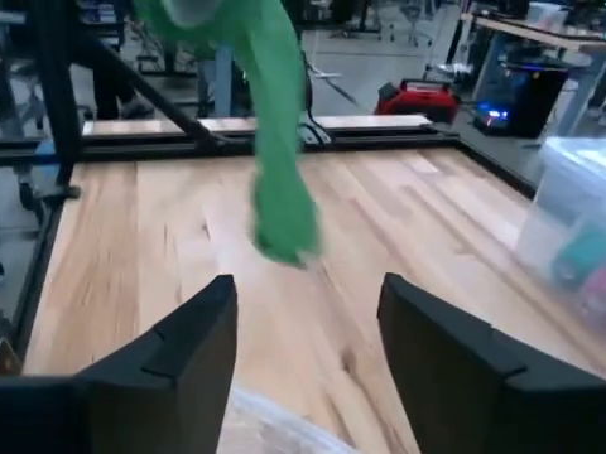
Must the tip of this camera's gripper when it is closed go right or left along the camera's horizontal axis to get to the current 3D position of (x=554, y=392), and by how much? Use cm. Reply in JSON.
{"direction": "right", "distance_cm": 2.8}

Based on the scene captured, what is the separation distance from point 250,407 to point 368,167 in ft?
1.680

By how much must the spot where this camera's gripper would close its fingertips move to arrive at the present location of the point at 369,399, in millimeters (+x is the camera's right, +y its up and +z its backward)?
(54, -130, -247)

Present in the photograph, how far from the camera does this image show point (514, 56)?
11.081ft

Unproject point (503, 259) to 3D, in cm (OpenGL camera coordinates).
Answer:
(26.2, -4.2, -55.6)

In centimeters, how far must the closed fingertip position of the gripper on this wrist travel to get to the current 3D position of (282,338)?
30.6

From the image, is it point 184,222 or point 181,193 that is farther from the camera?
point 181,193

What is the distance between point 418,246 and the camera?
0.557m

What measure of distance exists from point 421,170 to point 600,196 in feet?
1.140

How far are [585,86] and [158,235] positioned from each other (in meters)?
3.568

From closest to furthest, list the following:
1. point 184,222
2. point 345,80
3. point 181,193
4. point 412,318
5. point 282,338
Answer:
point 412,318 < point 282,338 < point 184,222 < point 181,193 < point 345,80

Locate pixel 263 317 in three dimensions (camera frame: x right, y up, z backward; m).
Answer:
(-0.042, -0.093, -0.421)

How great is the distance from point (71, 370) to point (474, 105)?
3.742 meters

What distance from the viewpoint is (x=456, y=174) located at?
75.8 centimetres

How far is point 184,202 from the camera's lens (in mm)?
585

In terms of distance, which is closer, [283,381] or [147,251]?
[283,381]

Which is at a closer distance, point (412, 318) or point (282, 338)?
point (412, 318)

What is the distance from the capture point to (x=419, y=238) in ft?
1.885

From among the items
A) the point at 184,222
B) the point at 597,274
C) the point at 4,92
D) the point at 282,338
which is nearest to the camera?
the point at 282,338

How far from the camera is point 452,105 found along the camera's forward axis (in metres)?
2.822

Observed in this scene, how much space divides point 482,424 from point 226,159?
685mm

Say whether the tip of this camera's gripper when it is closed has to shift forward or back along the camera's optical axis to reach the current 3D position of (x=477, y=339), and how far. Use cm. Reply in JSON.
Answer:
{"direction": "back", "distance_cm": 3.9}

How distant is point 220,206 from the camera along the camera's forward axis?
58.7 centimetres

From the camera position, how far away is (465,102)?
11.797 feet

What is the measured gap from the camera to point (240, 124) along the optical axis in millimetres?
847

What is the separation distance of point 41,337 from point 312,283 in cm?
28.0

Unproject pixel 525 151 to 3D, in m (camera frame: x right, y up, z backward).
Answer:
(1.649, 0.560, -3.142)
